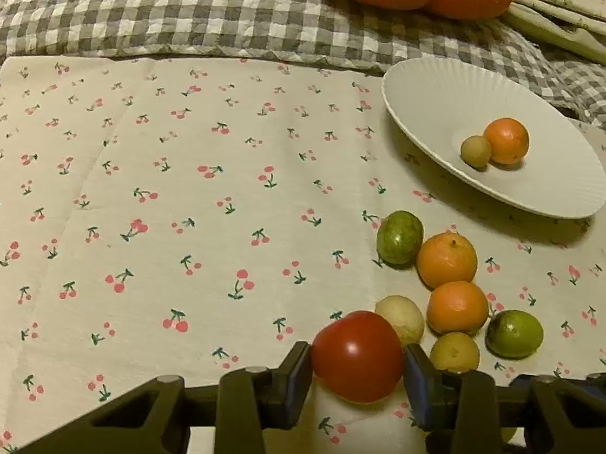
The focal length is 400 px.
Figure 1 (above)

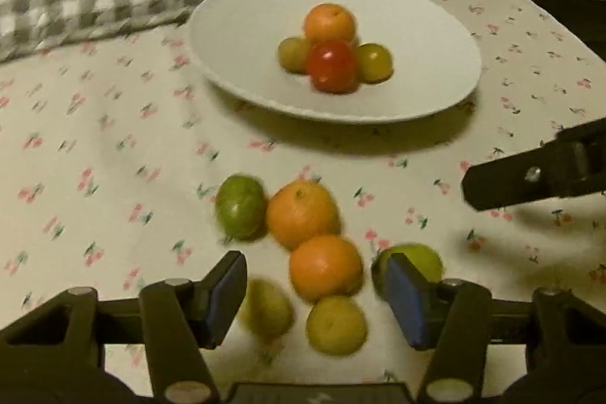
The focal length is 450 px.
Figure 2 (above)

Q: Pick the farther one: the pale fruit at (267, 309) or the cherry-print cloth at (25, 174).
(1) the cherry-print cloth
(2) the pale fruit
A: 1
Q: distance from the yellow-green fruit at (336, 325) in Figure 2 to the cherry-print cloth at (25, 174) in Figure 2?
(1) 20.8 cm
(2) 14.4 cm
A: 1
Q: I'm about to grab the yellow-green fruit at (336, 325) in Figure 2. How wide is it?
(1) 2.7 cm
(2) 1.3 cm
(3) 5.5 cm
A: 1
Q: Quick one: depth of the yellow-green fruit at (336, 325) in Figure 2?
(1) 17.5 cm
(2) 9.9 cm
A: 1
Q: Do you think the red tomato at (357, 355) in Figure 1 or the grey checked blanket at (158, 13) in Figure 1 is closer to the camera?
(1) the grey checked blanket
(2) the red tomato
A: 2
